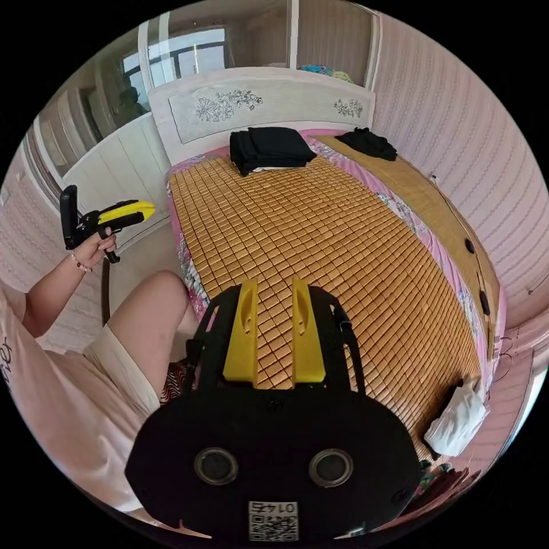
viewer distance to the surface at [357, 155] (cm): 94.1
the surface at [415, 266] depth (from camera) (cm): 51.4
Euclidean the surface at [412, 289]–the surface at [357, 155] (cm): 111.5
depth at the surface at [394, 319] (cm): 42.3
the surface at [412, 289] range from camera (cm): 47.1
